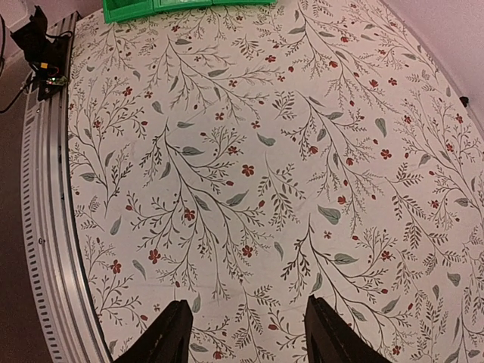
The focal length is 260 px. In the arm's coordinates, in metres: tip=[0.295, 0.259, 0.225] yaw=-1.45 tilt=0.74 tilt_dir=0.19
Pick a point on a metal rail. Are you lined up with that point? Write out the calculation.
Metal rail: at (72, 333)
Going straight down, the gripper lands at: (258, 274)
Gap right in the image ~ -0.282 m
Gap up in the image ~ -0.112 m
Image right, in the arm's axes = (cos(yaw), sin(yaw)) = (cos(-1.45), sin(-1.45)) = (0.121, -0.993)
Image up, in the arm's axes = (-sin(yaw), cos(yaw)) = (0.993, 0.121)
Move = gap right * image right + gap up * image up = -0.282 * (0.121, -0.993) + (-0.112) * (0.993, 0.121) = (-0.145, 0.266) m
Target = tip + move = (0.295, 0.259) + (-0.145, 0.266) = (0.150, 0.525) m
Distance to move = sqrt((-0.145)**2 + 0.266**2) = 0.303 m
Lined up (within 0.02 m)? 0.303 >= 0.02, so no
